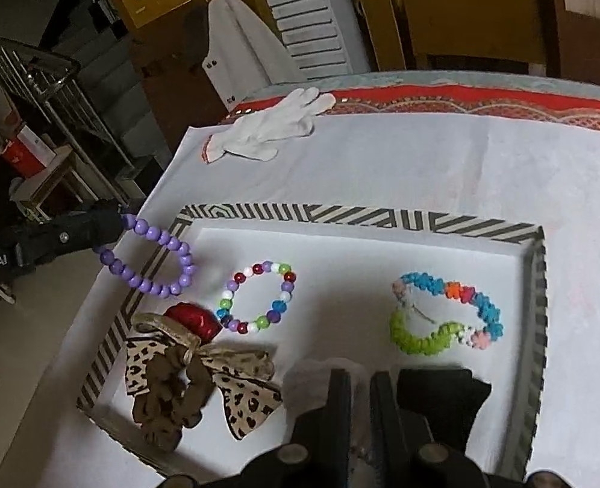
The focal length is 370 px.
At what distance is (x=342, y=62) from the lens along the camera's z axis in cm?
101.2

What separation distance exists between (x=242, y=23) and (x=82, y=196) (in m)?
2.393

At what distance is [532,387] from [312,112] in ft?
1.369

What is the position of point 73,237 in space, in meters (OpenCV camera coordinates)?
(-0.120, -0.007, 0.169)

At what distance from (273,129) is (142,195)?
6.382ft

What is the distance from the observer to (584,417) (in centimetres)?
15.3

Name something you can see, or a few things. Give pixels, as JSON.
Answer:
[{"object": "braided bracelet", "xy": [360, 478]}]

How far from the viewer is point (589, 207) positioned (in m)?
0.241

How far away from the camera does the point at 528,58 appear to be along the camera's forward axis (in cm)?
66.6

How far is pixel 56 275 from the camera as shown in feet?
6.986

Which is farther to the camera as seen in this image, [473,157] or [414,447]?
[473,157]

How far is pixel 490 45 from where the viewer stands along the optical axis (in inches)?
27.61

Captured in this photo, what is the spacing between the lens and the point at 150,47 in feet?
3.175

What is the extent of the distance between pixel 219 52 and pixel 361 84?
0.601m

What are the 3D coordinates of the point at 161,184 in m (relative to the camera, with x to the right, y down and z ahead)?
(-0.205, -0.089, 0.514)

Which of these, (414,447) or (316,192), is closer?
(414,447)

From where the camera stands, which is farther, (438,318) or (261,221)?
(261,221)

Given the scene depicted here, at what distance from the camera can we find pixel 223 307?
30.7 centimetres
